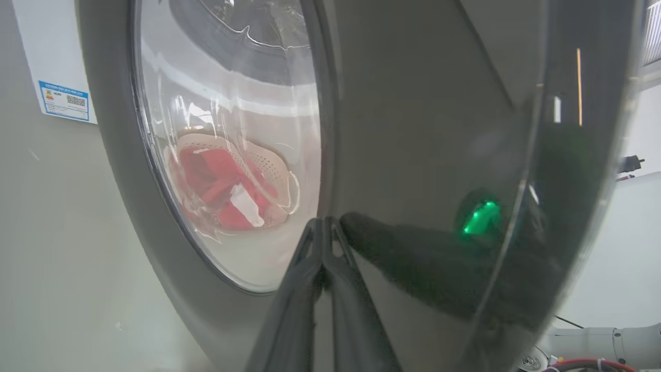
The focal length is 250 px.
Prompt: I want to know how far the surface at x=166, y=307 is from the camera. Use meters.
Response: Roughly 0.545m from the viewpoint.

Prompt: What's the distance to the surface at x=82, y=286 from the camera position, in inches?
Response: About 18.2in from the camera.

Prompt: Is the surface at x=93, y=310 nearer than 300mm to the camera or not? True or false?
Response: False.

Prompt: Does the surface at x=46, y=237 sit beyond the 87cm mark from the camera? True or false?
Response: False.

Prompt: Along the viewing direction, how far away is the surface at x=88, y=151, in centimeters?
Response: Roughly 52.5cm.

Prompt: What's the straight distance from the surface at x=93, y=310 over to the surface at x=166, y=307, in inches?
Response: Around 5.1in.

